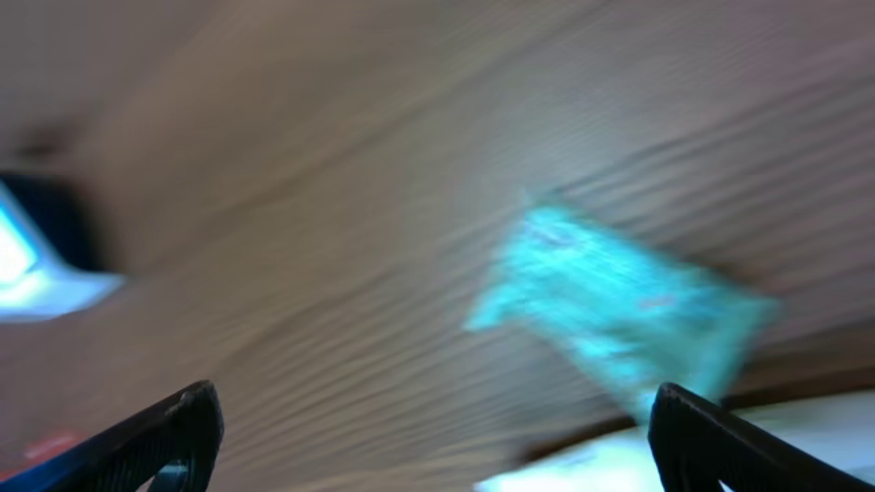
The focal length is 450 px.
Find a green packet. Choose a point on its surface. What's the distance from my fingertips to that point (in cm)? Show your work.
Where the fingertips would meet: pixel (432, 406), depth ≈ 9.5 cm
Green packet: pixel (651, 323), depth ≈ 23.0 cm
Ahead = object depth - fingertip depth = 23.0 - 9.5 = 13.5 cm
Right of the fingertips ≈ 11.4 cm
Down from the fingertips ≈ 0.6 cm
Total distance = √(ahead² + right² + down²) = √(13.5² + 11.4² + 0.6²) = 17.7 cm
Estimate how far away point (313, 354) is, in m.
0.317
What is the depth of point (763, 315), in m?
0.211
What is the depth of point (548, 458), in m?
0.252
